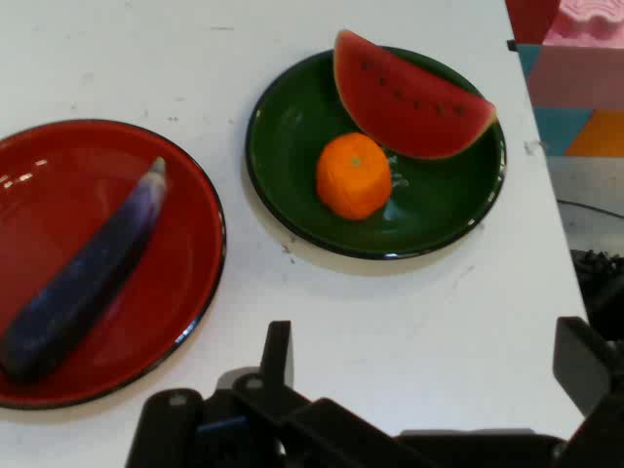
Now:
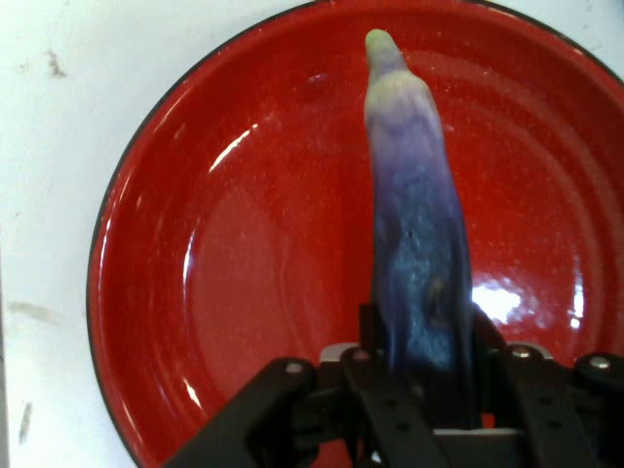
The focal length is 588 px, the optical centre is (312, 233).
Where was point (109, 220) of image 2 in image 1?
out of view
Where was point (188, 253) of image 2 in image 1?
out of view
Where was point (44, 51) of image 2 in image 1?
out of view
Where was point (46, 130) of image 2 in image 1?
out of view
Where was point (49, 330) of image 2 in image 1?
out of view
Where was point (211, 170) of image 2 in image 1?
out of view
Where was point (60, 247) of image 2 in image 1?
out of view
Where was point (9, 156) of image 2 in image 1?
out of view
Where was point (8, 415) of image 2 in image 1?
out of view
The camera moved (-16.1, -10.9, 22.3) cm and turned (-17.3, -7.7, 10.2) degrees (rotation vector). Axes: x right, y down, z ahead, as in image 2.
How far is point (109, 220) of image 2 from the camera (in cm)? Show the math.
In image 1: out of view, so can't triangulate
Depth ~ 25.7 cm
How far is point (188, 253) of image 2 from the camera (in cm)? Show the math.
In image 1: out of view, so can't triangulate
Depth ~ 27.7 cm
